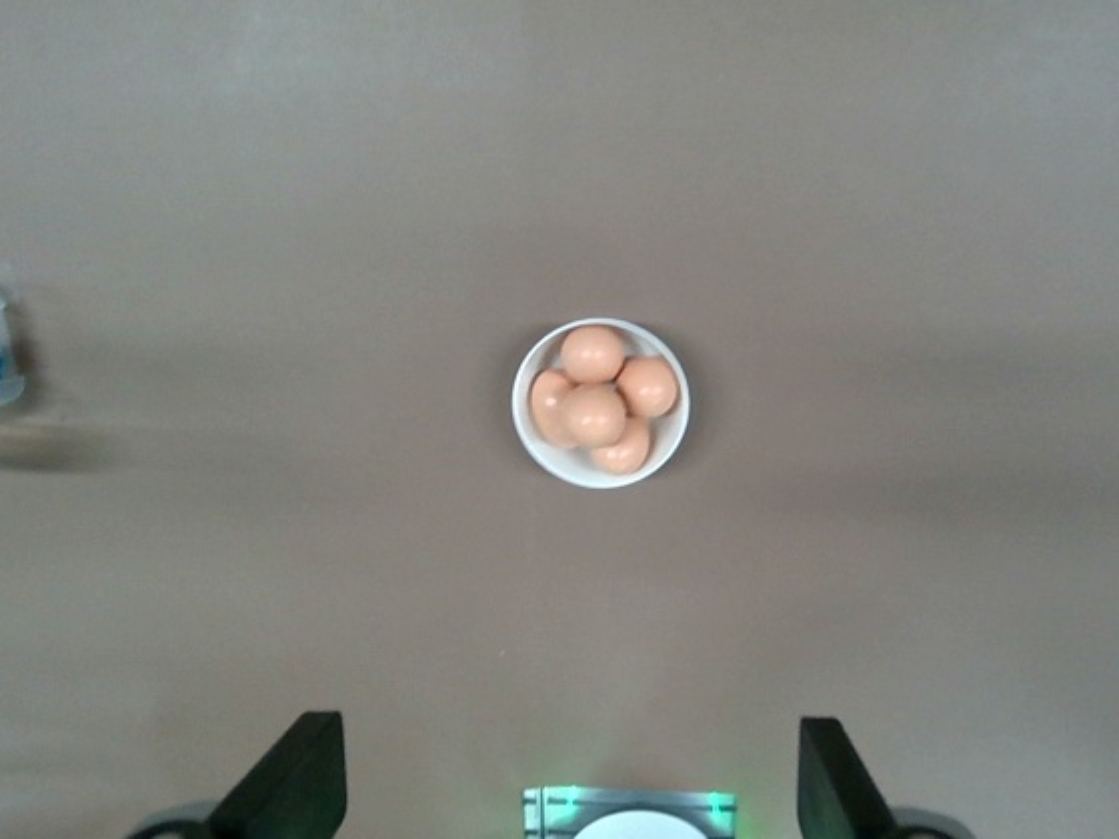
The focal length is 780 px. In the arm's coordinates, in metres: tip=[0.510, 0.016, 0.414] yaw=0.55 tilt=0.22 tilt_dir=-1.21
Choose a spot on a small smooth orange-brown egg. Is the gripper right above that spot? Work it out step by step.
Small smooth orange-brown egg: at (649, 383)
Going straight down, the gripper lands at: (632, 346)
Offset right in the image ≈ 0.012 m
Offset up in the image ≈ -0.017 m
Image right, in the arm's axes = (cos(yaw), sin(yaw)) = (cos(0.55), sin(0.55)) = (0.853, 0.523)
Image up, in the arm's axes = (-sin(yaw), cos(yaw)) = (-0.523, 0.853)
Move = offset right × image right + offset up × image up = 0.012 × (0.853, 0.523) + (-0.017) × (-0.523, 0.853) = (0.019, -0.008) m
Goal = tip + move = (0.510, 0.016) + (0.019, -0.008) = (0.529, 0.008) m
Distance to move = √(0.019² + (-0.008)²) = 0.021 m
Lined up (within 0.02 m)? 0.021 ≥ 0.02, so no
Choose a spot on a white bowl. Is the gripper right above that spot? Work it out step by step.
White bowl: at (573, 467)
Going straight down, the gripper lands at: (632, 346)
Offset right in the image ≈ -0.042 m
Offset up in the image ≈ -0.082 m
Image right, in the arm's axes = (cos(yaw), sin(yaw)) = (cos(0.55), sin(0.55)) = (0.853, 0.523)
Image up, in the arm's axes = (-sin(yaw), cos(yaw)) = (-0.523, 0.853)
Move = offset right × image right + offset up × image up = -0.042 × (0.853, 0.523) + (-0.082) × (-0.523, 0.853) = (0.007, -0.092) m
Goal = tip + move = (0.510, 0.016) + (0.007, -0.092) = (0.517, -0.076) m
Distance to move = √(0.007² + (-0.092)²) = 0.092 m
Lined up (within 0.02 m)? 0.092 ≥ 0.02, so no
